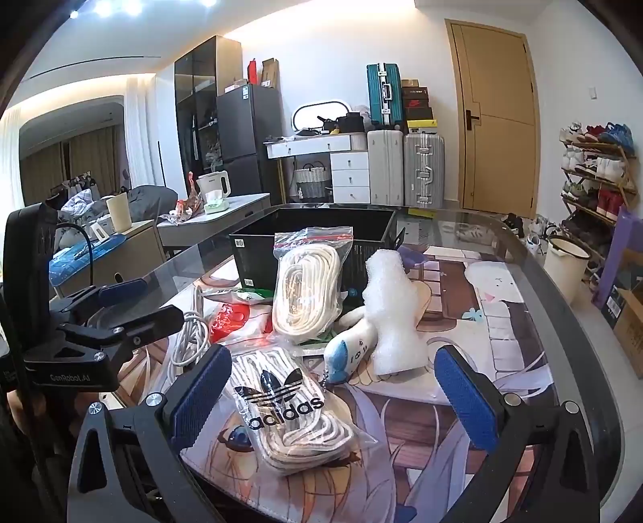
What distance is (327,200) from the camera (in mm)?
2288

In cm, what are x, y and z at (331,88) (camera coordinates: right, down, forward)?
(-2.3, -196.6, 199.6)

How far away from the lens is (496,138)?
174.8 cm

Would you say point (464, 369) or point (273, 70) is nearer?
point (464, 369)

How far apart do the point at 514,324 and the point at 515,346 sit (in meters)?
0.035

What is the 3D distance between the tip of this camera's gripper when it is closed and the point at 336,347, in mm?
31

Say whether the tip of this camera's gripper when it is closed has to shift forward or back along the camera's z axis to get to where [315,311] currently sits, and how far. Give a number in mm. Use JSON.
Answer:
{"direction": "forward", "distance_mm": 56}

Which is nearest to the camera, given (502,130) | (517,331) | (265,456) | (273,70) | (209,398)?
(209,398)

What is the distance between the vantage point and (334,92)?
6.600 ft

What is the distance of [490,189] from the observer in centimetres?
203.9

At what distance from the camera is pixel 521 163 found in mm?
1761

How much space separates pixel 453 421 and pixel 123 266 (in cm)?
86.6

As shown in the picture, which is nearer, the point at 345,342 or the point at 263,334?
the point at 345,342

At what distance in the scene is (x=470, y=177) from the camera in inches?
81.19

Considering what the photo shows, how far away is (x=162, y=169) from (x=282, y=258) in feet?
12.080

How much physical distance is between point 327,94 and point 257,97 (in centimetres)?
72.2

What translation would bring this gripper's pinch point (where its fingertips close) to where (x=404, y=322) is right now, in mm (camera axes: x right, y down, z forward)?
(48, -6, 38)

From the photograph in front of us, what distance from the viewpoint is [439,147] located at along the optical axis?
163.6 centimetres

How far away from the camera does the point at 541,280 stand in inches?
10.62

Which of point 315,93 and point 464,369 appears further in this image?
point 315,93

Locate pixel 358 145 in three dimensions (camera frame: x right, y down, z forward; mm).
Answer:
(214, -1159, 1908)

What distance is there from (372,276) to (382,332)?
0.044 metres

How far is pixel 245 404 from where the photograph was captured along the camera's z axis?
0.126m

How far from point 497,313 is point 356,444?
0.197 m

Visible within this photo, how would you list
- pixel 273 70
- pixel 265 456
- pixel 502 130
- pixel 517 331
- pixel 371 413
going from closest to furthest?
pixel 265 456 → pixel 371 413 → pixel 517 331 → pixel 502 130 → pixel 273 70

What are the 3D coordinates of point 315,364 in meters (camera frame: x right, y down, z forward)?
(-0.014, 0.069, 0.191)

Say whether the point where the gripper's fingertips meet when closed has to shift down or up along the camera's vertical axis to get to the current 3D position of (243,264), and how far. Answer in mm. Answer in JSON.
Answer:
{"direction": "up", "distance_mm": 54}
